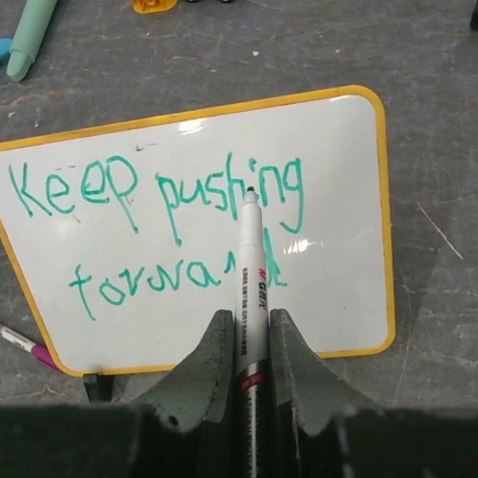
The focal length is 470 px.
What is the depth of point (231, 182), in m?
0.337
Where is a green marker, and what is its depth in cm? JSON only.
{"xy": [34, 22], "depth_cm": 63.0}
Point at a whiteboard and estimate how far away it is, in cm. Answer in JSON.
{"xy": [115, 196], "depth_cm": 35.0}
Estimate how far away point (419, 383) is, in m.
0.393
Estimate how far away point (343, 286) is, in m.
0.366
